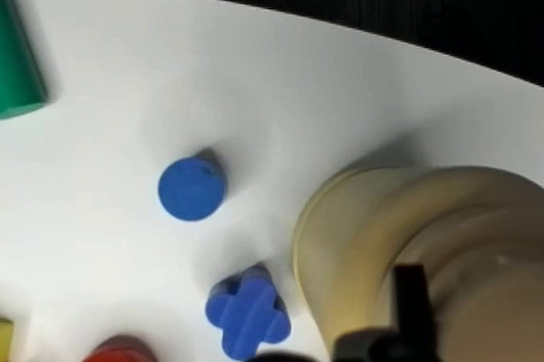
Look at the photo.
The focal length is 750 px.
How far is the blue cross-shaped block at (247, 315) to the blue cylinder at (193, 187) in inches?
About 3 in, straight-line.
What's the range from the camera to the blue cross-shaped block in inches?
Its depth is about 15 in.
